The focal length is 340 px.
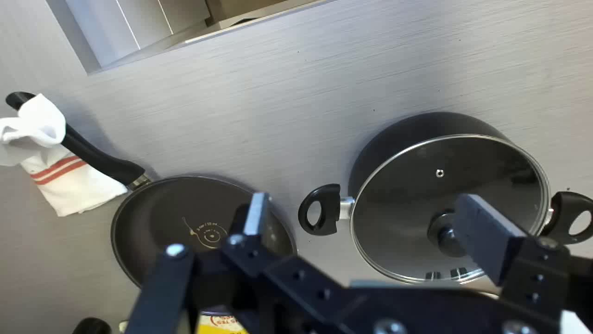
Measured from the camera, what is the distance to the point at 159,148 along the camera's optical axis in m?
0.537

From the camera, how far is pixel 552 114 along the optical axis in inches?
19.21

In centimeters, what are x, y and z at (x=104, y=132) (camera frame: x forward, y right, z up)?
(52.6, -29.8, 5.6)

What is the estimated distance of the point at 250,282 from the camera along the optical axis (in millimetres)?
100

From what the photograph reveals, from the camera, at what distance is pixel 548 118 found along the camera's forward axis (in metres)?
0.491

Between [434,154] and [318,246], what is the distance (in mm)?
301

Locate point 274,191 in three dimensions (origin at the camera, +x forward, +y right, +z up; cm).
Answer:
(57.0, -3.9, -3.8)

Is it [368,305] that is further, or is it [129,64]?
[129,64]

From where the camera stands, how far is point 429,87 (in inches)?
18.68

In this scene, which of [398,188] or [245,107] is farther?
[245,107]

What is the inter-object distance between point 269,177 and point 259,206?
0.417 m

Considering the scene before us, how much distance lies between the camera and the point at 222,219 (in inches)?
23.45

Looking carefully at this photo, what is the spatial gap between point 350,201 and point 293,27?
9.49 inches

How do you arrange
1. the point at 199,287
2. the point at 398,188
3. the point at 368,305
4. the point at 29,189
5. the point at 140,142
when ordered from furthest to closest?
1. the point at 29,189
2. the point at 140,142
3. the point at 398,188
4. the point at 199,287
5. the point at 368,305

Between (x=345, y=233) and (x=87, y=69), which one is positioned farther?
(x=345, y=233)

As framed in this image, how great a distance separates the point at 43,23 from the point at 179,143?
231 mm

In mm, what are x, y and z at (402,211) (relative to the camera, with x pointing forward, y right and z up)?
(456, 141, -57)

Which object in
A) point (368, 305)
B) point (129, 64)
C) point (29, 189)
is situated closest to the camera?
point (368, 305)

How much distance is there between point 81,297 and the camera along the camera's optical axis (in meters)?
0.728

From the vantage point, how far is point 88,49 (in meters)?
0.506

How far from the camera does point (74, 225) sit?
626 mm

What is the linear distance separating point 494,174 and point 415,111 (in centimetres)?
13.5

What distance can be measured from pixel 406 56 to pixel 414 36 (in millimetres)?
26
